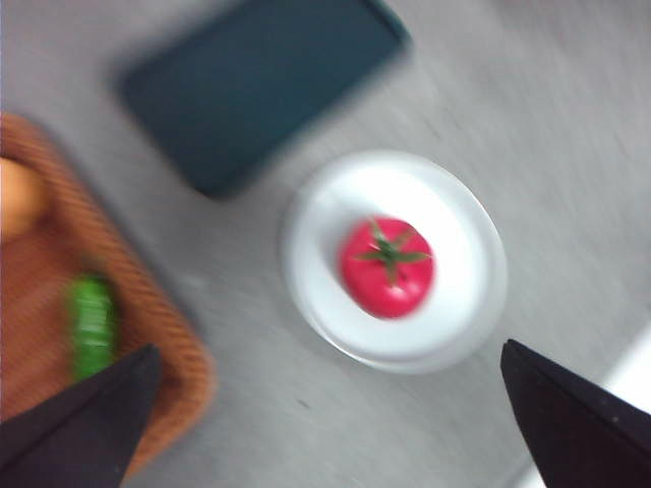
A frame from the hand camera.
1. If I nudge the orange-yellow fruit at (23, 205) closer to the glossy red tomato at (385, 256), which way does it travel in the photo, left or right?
right
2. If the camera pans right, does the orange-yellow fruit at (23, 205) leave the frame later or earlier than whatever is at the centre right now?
earlier
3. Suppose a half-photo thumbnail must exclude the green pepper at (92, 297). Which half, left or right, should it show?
right
